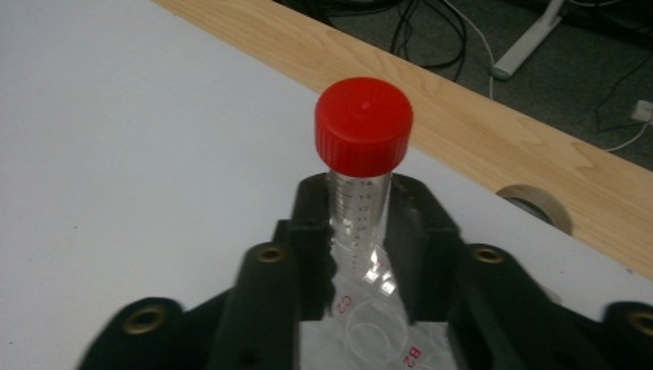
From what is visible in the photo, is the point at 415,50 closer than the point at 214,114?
No

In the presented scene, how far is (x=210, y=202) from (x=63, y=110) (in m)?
0.156

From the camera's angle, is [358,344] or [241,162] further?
[241,162]

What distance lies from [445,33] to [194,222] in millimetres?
1396

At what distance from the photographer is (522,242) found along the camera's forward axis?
0.612ft

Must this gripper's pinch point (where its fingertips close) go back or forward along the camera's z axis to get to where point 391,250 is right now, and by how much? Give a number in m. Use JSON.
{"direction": "back", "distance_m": 0.019}

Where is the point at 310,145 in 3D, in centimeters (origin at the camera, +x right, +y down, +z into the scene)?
(-1.0, -2.7, 22.8)

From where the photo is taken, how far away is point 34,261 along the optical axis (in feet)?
0.625

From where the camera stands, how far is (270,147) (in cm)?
22.9

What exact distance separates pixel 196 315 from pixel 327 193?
0.139 ft

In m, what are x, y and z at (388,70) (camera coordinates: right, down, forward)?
(0.057, -0.103, 0.297)

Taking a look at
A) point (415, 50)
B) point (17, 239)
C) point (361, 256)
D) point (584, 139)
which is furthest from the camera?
point (415, 50)

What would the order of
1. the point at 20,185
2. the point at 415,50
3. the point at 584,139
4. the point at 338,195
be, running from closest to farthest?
the point at 338,195 < the point at 20,185 < the point at 584,139 < the point at 415,50

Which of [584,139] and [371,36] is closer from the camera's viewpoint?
[584,139]

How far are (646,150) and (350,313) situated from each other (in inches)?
49.14

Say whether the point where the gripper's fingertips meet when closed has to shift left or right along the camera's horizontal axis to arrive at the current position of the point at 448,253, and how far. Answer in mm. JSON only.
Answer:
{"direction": "right", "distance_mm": 18}

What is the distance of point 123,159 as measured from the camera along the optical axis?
228 mm

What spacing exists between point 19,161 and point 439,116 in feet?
1.010

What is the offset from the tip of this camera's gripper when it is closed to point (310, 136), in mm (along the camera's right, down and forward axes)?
(-19, -42, 120)

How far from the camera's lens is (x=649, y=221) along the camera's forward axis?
0.688 ft

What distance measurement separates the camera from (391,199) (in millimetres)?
94

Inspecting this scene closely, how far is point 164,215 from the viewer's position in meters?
0.203

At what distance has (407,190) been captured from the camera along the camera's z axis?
8.9 centimetres

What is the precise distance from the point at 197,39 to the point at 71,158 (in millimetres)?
146

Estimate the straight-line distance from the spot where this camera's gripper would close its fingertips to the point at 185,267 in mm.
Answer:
119

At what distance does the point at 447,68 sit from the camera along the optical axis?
3.950 feet

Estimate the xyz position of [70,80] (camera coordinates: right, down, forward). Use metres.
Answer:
(-0.211, -0.087, 0.274)
